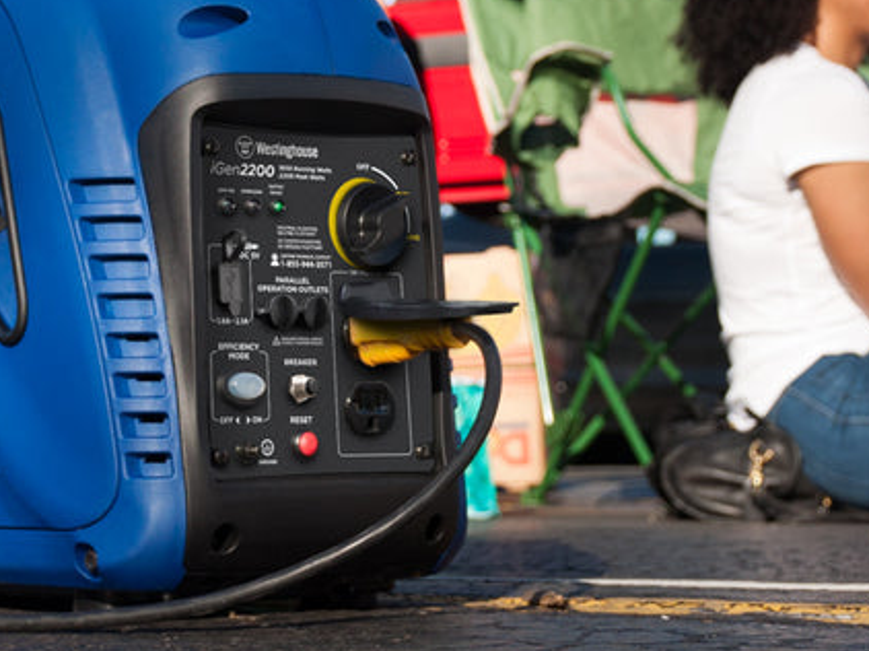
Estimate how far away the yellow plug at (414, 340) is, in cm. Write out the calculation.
Opposite edges: (347, 336), (467, 341)
Real span ~ 11.2 cm
Span in pixels = sqrt((467 - 347)**2 + (341 - 336)**2) = 120 px
Focal length ~ 2070 px
Depth = focal length * real span / span in pixels = 2070 * 11.2 / 120 = 193.2 cm
